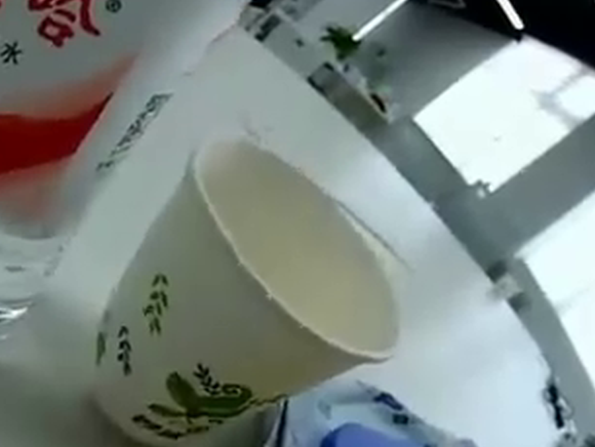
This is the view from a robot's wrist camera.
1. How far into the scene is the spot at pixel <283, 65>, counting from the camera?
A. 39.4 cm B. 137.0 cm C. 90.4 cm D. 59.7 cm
C. 90.4 cm
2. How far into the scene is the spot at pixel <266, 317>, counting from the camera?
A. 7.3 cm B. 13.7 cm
A. 7.3 cm
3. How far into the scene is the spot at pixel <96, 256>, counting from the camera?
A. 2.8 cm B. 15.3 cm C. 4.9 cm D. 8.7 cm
B. 15.3 cm
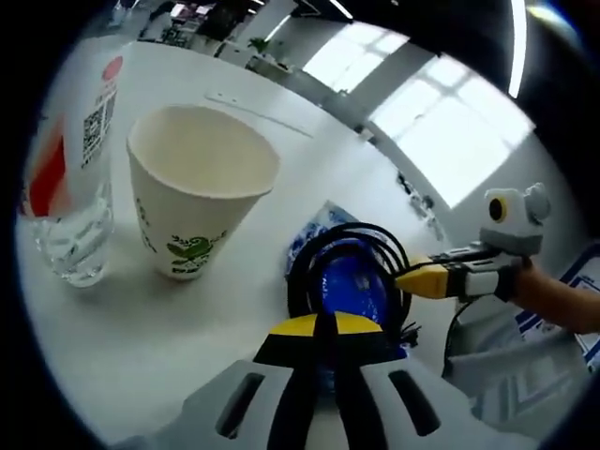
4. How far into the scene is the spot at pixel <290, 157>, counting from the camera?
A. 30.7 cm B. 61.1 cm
A. 30.7 cm
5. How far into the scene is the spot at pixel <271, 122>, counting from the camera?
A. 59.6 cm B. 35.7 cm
B. 35.7 cm
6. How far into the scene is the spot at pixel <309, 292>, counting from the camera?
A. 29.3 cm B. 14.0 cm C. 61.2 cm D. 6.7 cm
B. 14.0 cm
